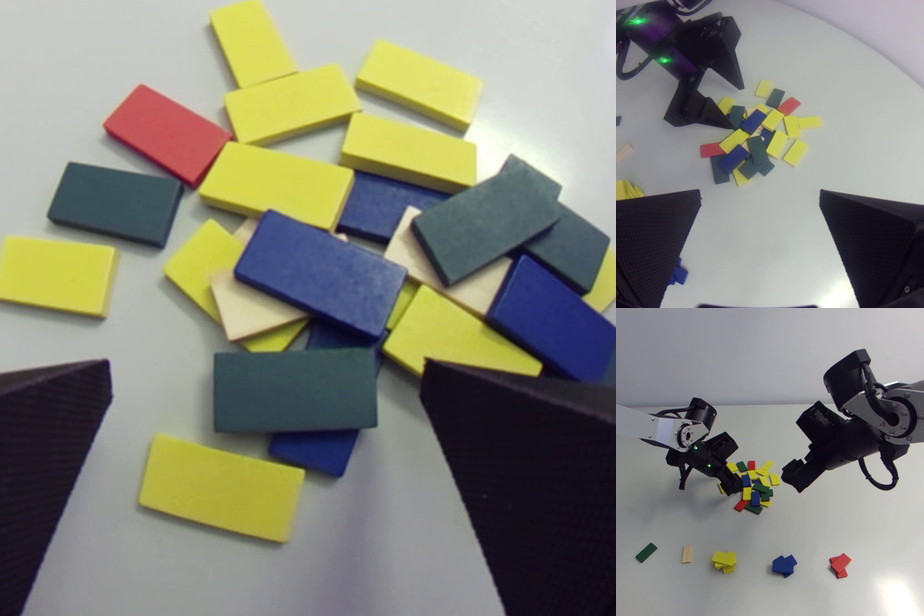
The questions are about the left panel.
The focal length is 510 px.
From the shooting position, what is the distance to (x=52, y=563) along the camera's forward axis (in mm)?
127

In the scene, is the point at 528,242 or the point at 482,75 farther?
the point at 482,75

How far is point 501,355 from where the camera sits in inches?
5.20

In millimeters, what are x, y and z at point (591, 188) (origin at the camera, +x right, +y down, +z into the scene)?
(100, -38, 154)

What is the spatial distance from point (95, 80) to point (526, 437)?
178mm

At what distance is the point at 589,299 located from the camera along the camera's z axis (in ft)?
0.461

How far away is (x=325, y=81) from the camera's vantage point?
6.15 inches

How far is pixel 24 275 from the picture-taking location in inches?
5.56

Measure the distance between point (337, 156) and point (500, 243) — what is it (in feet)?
0.189

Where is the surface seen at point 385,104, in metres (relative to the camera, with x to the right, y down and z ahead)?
(0.027, -0.067, 0.159)

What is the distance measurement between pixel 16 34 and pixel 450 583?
0.863ft

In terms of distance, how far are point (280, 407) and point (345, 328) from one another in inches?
1.08

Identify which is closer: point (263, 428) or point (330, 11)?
point (263, 428)

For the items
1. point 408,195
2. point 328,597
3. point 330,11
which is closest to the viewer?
point 328,597

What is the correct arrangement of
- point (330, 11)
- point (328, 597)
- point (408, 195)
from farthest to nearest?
point (330, 11) → point (408, 195) → point (328, 597)

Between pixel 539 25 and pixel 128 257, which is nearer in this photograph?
pixel 128 257

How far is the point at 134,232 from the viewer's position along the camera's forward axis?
145mm

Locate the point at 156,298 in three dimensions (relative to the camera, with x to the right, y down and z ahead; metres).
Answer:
(-0.044, -0.002, 0.145)

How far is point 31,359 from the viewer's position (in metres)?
0.141

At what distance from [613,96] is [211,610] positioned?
0.228 meters

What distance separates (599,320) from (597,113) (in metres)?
0.086

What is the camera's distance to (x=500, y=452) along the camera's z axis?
8.3cm

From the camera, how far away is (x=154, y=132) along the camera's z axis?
0.152 m
